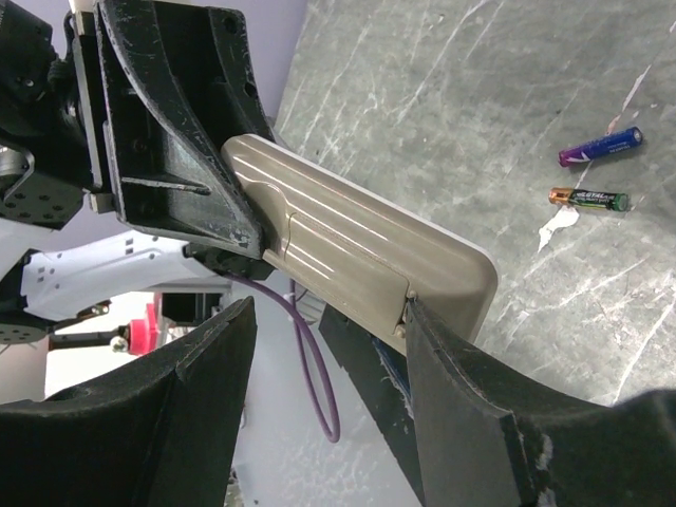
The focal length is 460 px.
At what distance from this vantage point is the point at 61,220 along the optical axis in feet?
1.09

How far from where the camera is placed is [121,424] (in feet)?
0.20

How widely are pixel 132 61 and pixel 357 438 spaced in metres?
0.38

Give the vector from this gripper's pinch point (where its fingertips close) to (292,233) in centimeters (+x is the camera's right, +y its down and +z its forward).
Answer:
(-1.4, -2.5, 2.8)

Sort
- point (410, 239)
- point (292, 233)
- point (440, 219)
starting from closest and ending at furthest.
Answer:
point (410, 239) → point (292, 233) → point (440, 219)

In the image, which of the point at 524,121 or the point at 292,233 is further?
the point at 524,121

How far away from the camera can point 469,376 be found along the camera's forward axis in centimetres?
8.3

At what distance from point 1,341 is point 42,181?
0.954 ft

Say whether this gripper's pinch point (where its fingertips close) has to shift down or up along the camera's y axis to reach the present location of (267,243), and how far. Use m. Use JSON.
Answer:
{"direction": "up", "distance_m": 0.022}

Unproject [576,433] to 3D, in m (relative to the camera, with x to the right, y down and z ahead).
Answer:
(0.022, 0.017, 0.042)

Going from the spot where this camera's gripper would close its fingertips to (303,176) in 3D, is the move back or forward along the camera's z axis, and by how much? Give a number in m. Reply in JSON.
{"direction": "forward", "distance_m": 0.025}

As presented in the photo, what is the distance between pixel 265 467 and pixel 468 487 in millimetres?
648

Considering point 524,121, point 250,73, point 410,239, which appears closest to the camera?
point 410,239

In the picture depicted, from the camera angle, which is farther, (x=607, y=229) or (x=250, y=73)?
(x=607, y=229)

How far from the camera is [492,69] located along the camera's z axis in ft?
1.08

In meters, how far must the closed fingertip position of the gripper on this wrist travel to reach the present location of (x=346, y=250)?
0.02

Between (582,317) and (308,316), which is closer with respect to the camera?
(582,317)

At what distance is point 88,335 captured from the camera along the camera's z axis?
1344mm

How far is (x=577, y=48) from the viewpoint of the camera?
0.891ft

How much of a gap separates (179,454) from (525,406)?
0.06 m

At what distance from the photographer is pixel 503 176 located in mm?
315

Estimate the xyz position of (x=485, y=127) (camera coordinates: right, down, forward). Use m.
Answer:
(0.108, -0.092, 0.332)

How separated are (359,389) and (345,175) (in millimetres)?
226

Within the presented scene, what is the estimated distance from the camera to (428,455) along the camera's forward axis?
0.10 metres

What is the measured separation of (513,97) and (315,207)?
21.2 centimetres

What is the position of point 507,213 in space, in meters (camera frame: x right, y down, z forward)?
(0.116, -0.027, 0.311)

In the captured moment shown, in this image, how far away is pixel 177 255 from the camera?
1.435 ft
